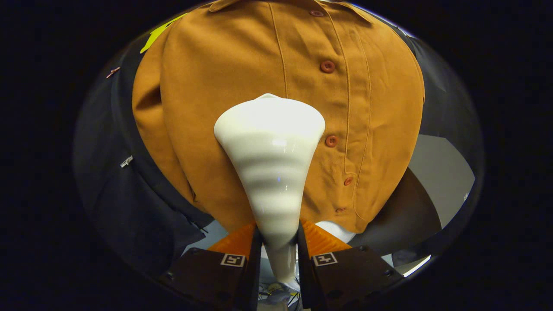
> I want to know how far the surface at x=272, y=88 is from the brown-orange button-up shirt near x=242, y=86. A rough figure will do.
3 cm
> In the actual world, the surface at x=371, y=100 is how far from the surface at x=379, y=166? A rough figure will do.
11 cm
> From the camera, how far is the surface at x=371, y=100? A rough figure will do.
12 cm
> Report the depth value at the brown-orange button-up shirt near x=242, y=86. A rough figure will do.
10 cm
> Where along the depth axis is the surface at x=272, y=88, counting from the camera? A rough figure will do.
11 cm
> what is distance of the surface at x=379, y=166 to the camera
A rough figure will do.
17 cm
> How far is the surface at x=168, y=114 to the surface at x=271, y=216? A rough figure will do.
14 cm
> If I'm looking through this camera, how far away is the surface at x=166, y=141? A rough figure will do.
12 cm
